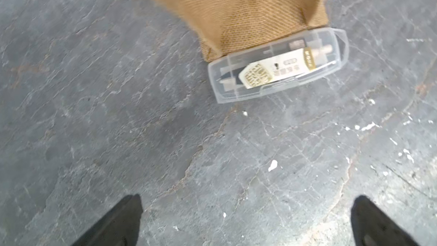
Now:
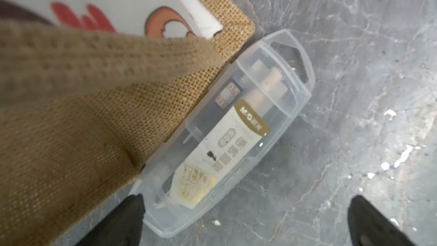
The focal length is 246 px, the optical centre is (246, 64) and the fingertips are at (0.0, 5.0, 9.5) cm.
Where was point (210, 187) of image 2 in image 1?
[266, 81]
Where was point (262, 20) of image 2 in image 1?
[332, 22]
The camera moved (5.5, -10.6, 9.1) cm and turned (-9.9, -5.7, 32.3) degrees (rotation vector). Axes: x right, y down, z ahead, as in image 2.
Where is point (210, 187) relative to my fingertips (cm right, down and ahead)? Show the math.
In image 1: (266, 81)
Lens distortion: small
With the camera's turn undone = (266, 81) rotated by (9.9, 5.7, -32.3) degrees = (284, 20)
Parallax in y = 20 - 187 = -167 px
Pixels from centre = 20 - 64 = -44 px
Depth = (focal length * move down - pixels from centre * move ahead) / parallax = (246 * (-10.6) - (-44) * 9.1) / (-167) = (-2607.6 - (-400.4)) / (-167) = -2207.2 / (-167) = 13.2 cm
Right of the camera ~ -1.9 cm
Down from the camera ~ 6.2 cm
Offset = (right, down, depth) - fingertips = (-1.9, 6.2, 13.2) - (0.0, 5.0, 9.5) = (-1.9, 1.2, 3.7) cm
Would the fingertips close on that exact spot? no
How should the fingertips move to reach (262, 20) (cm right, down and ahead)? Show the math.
In image 1: (332, 22)
Lens distortion: small
With the camera's turn undone = (332, 22) rotated by (9.9, 5.7, -32.3) degrees = (313, -75)
Parallax in y = -75 - 20 = -95 px
Pixels from centre = -75 - 64 = -139 px
Depth = (focal length * move down - pixels from centre * move ahead) / parallax = (246 * (-10.6) - (-139) * 9.1) / (-95) = (-2607.6 - (-1264.9)) / (-95) = -1342.7 / (-95) = 14.1 cm
Right of the camera = (x - centre x) * depth / focal length = (262 - 246) * 14.1 / 246 = 0.9 cm
Down from the camera = (y - centre y) * depth / focal length = (20 - 64) * 14.1 / 246 = -2.5 cm
Offset = (right, down, depth) - fingertips = (0.9, -2.5, 14.1) - (0.0, 5.0, 9.5) = (0.9, -7.5, 4.6) cm
Would the fingertips close on that exact spot? no
